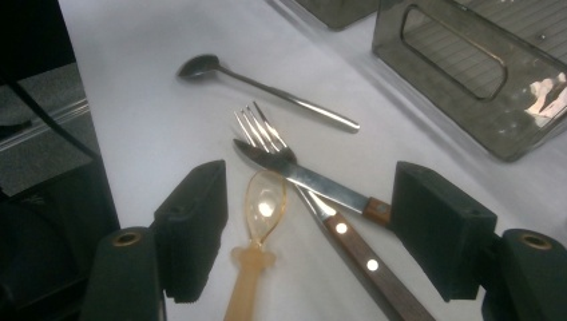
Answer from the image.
* **the point at (464,264) z-depth:** 7.0cm.
* **the point at (36,285) z-depth:** 21.7cm.
* **d_depth(the point at (129,72), the point at (340,130)):** 6.0cm.
* **depth of the point at (341,190):** 19.1cm.
* **the point at (496,207) range from camera:** 18.2cm.
* **the point at (42,240) z distance from camera:** 24.5cm.
* **d(the point at (340,130), the point at (36,285)):** 25.8cm.
